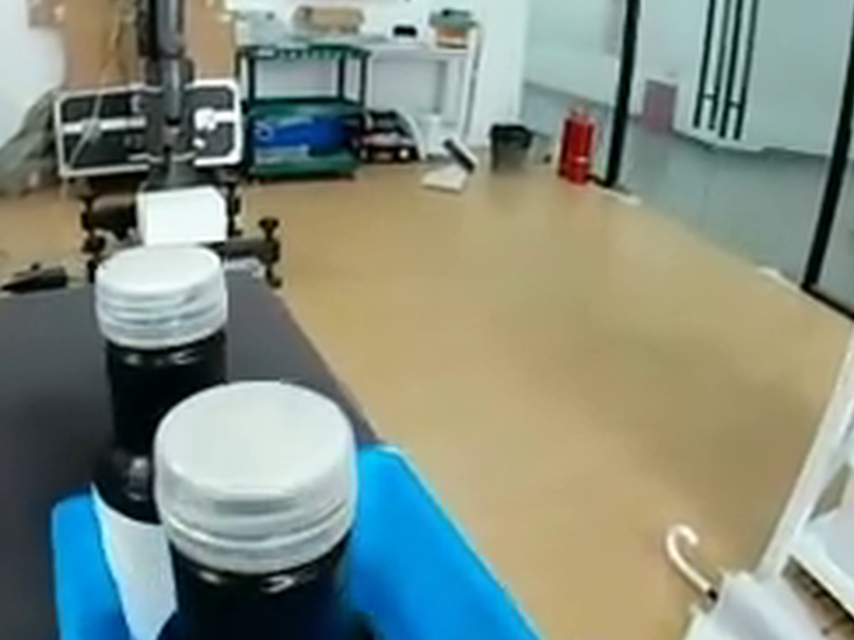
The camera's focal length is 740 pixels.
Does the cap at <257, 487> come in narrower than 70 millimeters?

yes

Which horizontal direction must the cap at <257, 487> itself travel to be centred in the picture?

right

